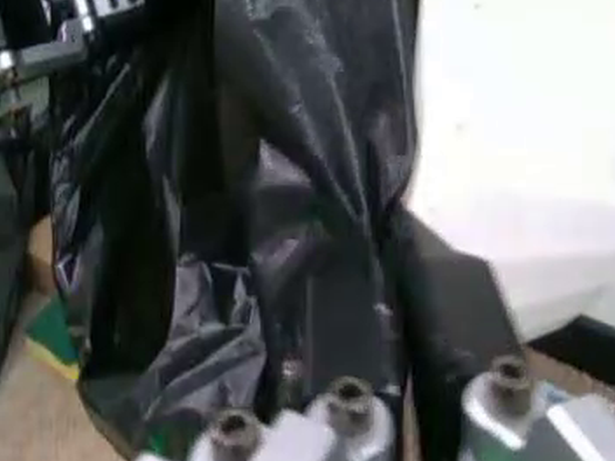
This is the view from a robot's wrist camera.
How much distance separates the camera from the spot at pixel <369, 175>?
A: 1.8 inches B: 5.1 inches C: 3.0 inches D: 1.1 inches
B
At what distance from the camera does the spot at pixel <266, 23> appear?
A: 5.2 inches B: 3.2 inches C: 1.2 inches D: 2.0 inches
A
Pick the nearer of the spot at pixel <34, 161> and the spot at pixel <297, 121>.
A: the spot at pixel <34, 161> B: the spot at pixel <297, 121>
B
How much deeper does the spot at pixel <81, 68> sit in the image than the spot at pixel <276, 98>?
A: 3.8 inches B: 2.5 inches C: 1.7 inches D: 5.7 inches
D
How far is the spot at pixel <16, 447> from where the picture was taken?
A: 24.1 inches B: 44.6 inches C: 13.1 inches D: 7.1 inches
A
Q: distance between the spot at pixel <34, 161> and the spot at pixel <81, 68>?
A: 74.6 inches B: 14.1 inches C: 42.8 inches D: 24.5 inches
D
